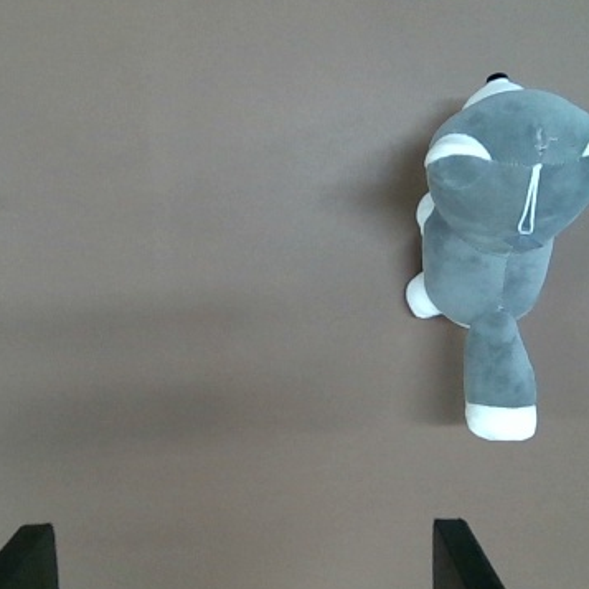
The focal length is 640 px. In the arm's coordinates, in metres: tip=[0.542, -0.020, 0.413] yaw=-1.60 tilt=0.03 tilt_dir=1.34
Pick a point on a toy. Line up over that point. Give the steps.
Toy: at (520, 162)
Where the gripper would land: (283, 313)
Error right in the picture ≈ 0.155 m
Error up in the picture ≈ 0.117 m
Picture right, in the arm's axes = (cos(yaw), sin(yaw)) = (cos(-1.60), sin(-1.60)) = (-0.029, -1.000)
Picture up, in the arm's axes = (-sin(yaw), cos(yaw)) = (1.000, -0.029)
Move = error right * picture right + error up * picture up = 0.155 * (-0.029, -1.000) + 0.117 * (1.000, -0.029) = (0.113, -0.158) m
New position = tip + move = (0.542, -0.020) + (0.113, -0.158) = (0.655, -0.178) m
Distance to move = sqrt(0.113^2 + (-0.158)^2) = 0.194 m
Already lined up (within 0.02 m)? 0.194 >= 0.02, so no
